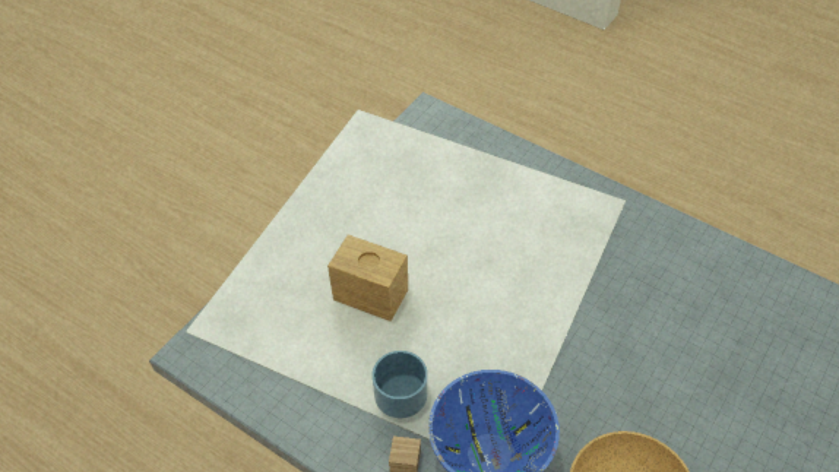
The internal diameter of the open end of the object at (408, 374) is 2.1 inches.
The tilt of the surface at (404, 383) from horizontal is 0 deg.
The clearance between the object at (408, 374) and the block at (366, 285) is 2.6 inches.
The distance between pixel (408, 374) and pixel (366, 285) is 4.3 inches.
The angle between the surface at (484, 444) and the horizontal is 0 deg.
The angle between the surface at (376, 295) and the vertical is 0 deg.
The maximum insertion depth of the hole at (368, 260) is 0.2 inches.
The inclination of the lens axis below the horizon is 51 deg.
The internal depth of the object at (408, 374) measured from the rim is 1.7 inches.
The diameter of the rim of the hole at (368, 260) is 1.0 inches.
